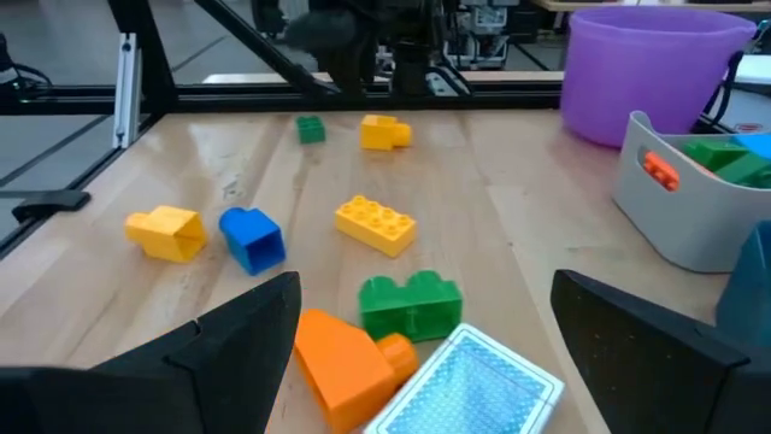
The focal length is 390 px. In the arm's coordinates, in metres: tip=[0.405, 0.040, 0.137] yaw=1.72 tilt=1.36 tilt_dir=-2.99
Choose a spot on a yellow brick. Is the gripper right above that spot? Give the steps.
Yellow brick: at (377, 226)
Going straight down, the gripper lands: below the picture
Offset right in the picture ≈ -0.021 m
Offset up in the picture ≈ 0.181 m
Picture right, in the arm's axes = (cos(yaw), sin(yaw)) = (cos(1.72), sin(1.72)) = (-0.149, 0.989)
Picture up, in the arm's axes = (-sin(yaw), cos(yaw)) = (-0.989, -0.149)
Move = offset right × picture right + offset up × picture up = -0.021 × (-0.149, 0.989) + 0.181 × (-0.989, -0.149) = (-0.176, -0.048) m
Goal = tip + move = (0.405, 0.040) + (-0.176, -0.048) = (0.229, -0.008) m
Length of the move = √((-0.176)² + (-0.048)²) = 0.182 m
Lined up (within 0.02 m)? 0.182 ≥ 0.02, so no
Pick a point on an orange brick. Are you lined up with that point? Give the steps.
Orange brick: at (347, 357)
Going straight down, the gripper lands: below the picture
Offset right in the picture ≈ -0.035 m
Offset up in the picture ≈ 0.053 m
Picture right, in the arm's axes = (cos(yaw), sin(yaw)) = (cos(1.72), sin(1.72)) = (-0.149, 0.989)
Picture up, in the arm's axes = (-sin(yaw), cos(yaw)) = (-0.989, -0.149)
Move = offset right × picture right + offset up × picture up = -0.035 × (-0.149, 0.989) + 0.053 × (-0.989, -0.149) = (-0.047, -0.043) m
Goal = tip + move = (0.405, 0.040) + (-0.047, -0.043) = (0.358, -0.003) m
Length of the move = √((-0.047)² + (-0.043)²) = 0.064 m
Lined up (within 0.02 m)? 0.064 ≥ 0.02, so no
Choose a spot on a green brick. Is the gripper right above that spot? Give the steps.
Green brick: at (412, 304)
Going straight down, the gripper lands: below the picture
Offset right in the picture ≈ 0.001 m
Offset up in the picture ≈ 0.090 m
Picture right, in the arm's axes = (cos(yaw), sin(yaw)) = (cos(1.72), sin(1.72)) = (-0.149, 0.989)
Picture up, in the arm's axes = (-sin(yaw), cos(yaw)) = (-0.989, -0.149)
Move = offset right × picture right + offset up × picture up = 0.001 × (-0.149, 0.989) + 0.090 × (-0.989, -0.149) = (-0.089, -0.012) m
Goal = tip + move = (0.405, 0.040) + (-0.089, -0.012) = (0.316, 0.028) m
Length of the move = √((-0.089)² + (-0.012)²) = 0.090 m
Lined up (within 0.02 m)? 0.090 ≥ 0.02, so no
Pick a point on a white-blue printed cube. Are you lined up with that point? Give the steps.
White-blue printed cube: at (472, 383)
Going straight down, the gripper lands: below the picture
Offset right in the picture ≈ 0.032 m
Offset up in the picture ≈ 0.048 m
Picture right, in the arm's axes = (cos(yaw), sin(yaw)) = (cos(1.72), sin(1.72)) = (-0.149, 0.989)
Picture up, in the arm's axes = (-sin(yaw), cos(yaw)) = (-0.989, -0.149)
Move = offset right × picture right + offset up × picture up = 0.032 × (-0.149, 0.989) + 0.048 × (-0.989, -0.149) = (-0.052, 0.024) m
Goal = tip + move = (0.405, 0.040) + (-0.052, 0.024) = (0.353, 0.064) m
Length of the move = √((-0.052)² + 0.024²) = 0.057 m
Lined up (within 0.02 m)? 0.057 ≥ 0.02, so no
